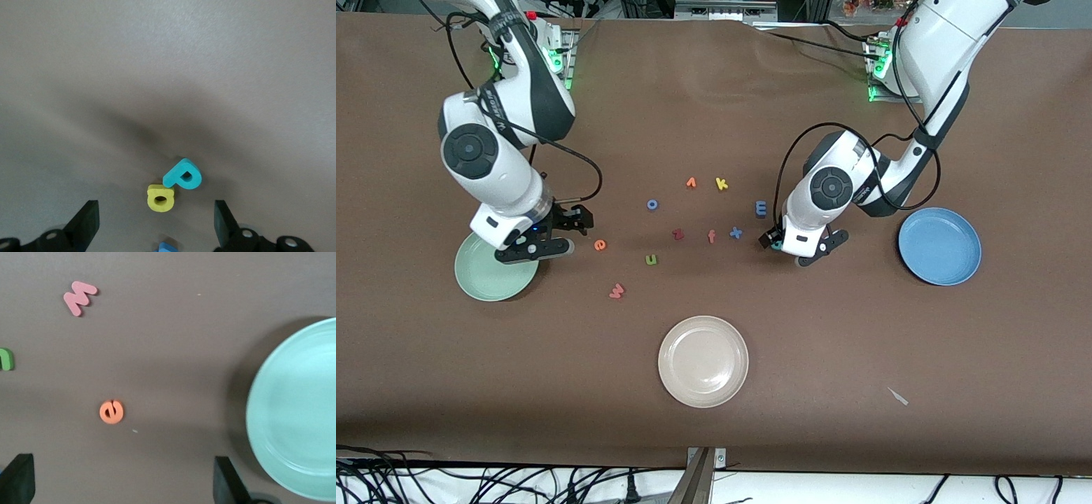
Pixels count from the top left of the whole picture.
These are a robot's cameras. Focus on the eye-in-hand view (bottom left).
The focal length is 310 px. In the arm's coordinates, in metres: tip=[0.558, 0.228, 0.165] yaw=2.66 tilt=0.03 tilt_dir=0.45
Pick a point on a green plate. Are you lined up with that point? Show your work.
Green plate: at (334, 406)
Going straight down, the gripper lands at: (137, 385)
Gap right in the picture ~ 0.214 m
Gap up in the picture ~ -0.026 m
Picture right, in the arm's axes = (cos(yaw), sin(yaw)) = (cos(2.66), sin(2.66)) = (-0.886, 0.463)
Picture up, in the arm's axes = (-sin(yaw), cos(yaw)) = (-0.463, -0.886)
Move = gap right * picture right + gap up * picture up = 0.214 * (-0.886, 0.463) + (-0.026) * (-0.463, -0.886) = (-0.178, 0.122) m
Goal = tip + move = (0.558, 0.228) + (-0.178, 0.122) = (0.380, 0.350) m
Distance to move = sqrt((-0.178)**2 + 0.122**2) = 0.216 m
Lined up (within 0.02 m)? 0.216 >= 0.02, so no
